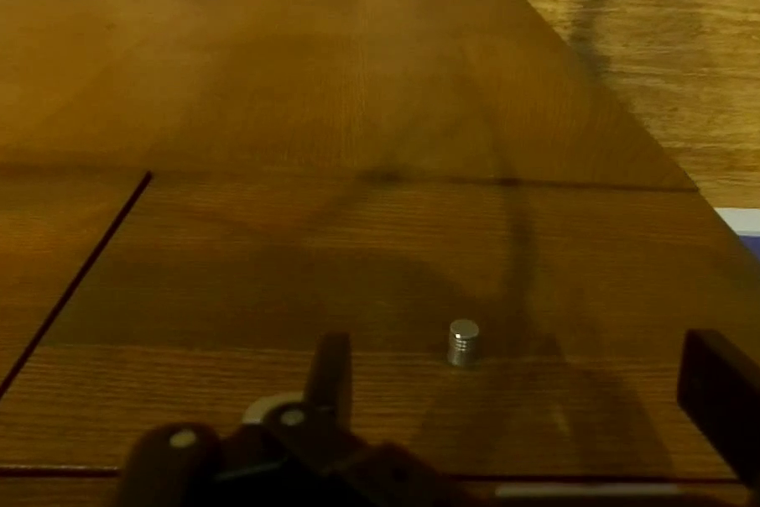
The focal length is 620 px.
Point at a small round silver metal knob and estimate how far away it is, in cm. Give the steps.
Pixel: (463, 345)
Endpoints: (461, 365), (465, 319)
Size in pixels = sqrt((465 - 461)**2 + (365 - 319)**2) = 46 px
Real size ~ 1.9 cm
Depth = focal length * real size / size in pixels = 620 * 1.9 / 46 = 25.6 cm
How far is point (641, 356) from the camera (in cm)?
26.8
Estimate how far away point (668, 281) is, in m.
0.317
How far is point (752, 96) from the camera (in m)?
1.195
